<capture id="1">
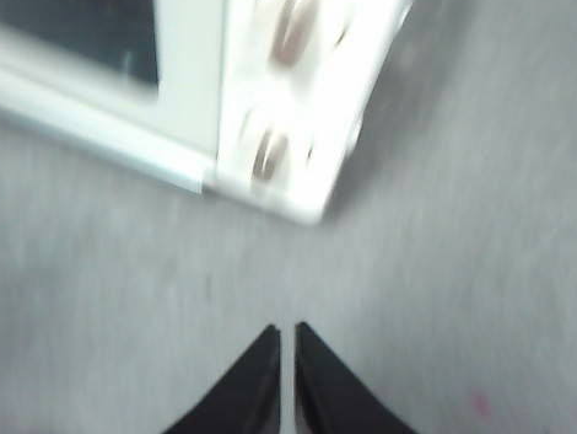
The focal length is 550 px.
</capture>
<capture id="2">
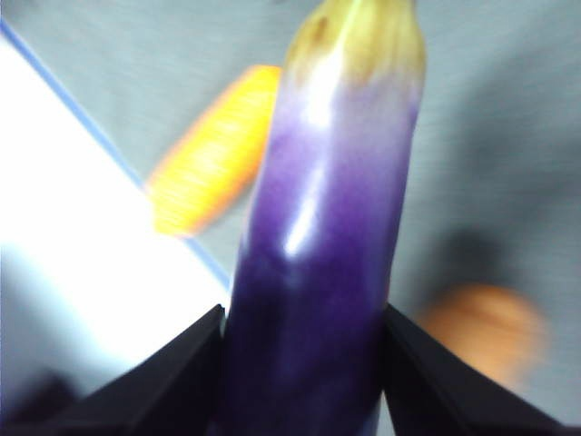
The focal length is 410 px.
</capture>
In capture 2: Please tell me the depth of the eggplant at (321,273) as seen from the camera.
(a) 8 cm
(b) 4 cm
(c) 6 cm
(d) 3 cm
a
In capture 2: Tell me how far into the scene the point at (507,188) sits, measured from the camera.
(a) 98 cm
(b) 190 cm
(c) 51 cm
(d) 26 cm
d
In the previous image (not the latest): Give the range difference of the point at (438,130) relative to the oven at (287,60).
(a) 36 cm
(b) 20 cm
b
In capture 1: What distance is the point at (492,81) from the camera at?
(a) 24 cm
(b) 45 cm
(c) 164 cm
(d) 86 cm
b
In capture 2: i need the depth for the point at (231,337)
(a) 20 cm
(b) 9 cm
b
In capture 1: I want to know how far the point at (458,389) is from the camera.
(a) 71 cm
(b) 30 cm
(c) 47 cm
b
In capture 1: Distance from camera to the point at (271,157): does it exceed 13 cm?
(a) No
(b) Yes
b
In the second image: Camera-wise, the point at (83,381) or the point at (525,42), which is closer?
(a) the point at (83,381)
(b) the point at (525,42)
b
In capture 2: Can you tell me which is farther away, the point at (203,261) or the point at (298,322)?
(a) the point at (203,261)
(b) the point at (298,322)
a
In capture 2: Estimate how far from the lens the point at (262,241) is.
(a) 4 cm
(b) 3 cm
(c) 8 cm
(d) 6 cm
c
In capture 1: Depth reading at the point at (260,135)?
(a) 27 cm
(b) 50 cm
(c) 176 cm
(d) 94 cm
a
